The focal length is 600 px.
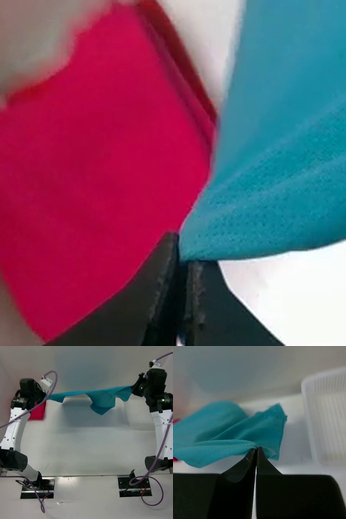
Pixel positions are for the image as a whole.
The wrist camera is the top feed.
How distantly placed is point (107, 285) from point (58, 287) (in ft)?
0.16

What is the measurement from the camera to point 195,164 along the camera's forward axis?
45.8 centimetres

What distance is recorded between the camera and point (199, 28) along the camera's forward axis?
0.53 meters

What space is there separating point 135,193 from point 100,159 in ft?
0.15

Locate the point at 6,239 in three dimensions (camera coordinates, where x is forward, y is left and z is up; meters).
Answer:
(0.540, 0.146, -0.058)

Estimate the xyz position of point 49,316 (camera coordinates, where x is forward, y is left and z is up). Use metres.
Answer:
(0.513, 0.104, -0.120)

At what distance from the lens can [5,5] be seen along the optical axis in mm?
512

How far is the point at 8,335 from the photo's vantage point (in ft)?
1.76

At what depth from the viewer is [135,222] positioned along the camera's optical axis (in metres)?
0.48

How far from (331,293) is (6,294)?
29.5 cm

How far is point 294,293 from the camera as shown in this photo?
18.32 inches

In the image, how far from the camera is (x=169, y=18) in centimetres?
54.1

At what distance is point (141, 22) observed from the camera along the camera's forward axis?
512 mm

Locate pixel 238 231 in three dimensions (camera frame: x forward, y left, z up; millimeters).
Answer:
(139, -15, -13)

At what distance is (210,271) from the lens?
116 millimetres
